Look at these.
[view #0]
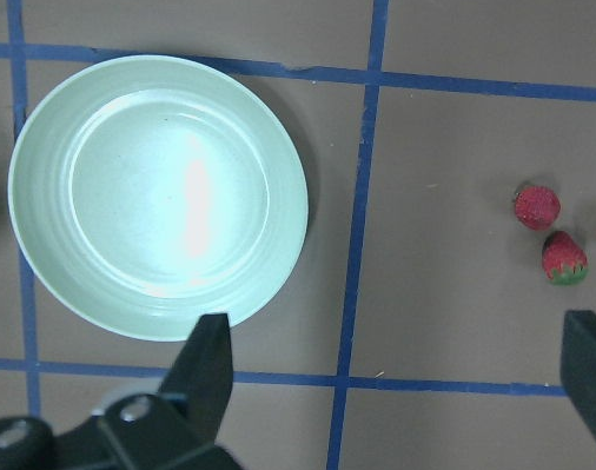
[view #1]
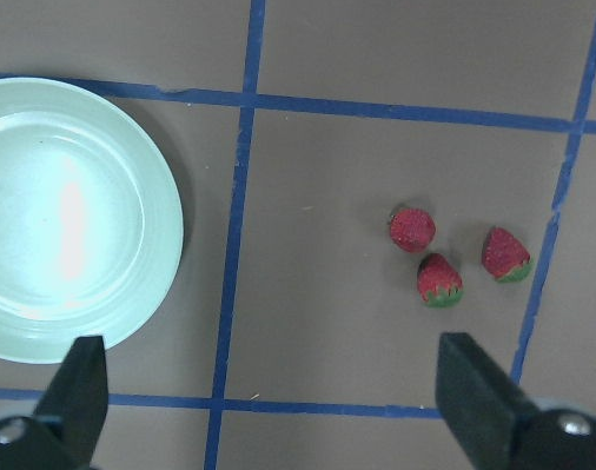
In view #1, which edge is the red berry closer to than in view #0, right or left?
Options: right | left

left

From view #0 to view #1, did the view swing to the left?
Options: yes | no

no

